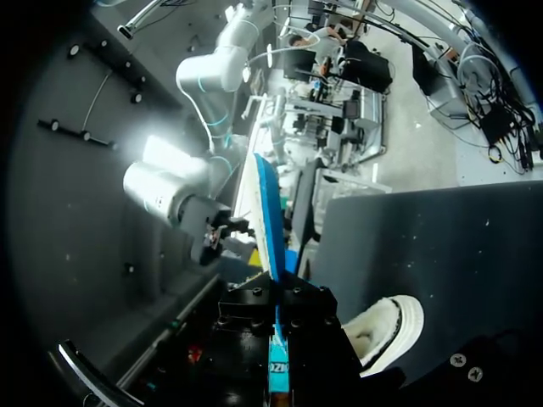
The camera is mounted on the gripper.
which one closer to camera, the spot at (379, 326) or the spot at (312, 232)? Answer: spot at (379, 326)
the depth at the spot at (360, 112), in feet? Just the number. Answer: 5
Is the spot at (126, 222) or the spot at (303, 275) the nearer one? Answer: spot at (303, 275)
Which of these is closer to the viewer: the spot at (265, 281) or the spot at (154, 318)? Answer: spot at (265, 281)
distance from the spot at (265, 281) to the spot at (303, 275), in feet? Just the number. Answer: 5
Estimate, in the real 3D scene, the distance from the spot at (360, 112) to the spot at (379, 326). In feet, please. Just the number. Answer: 6
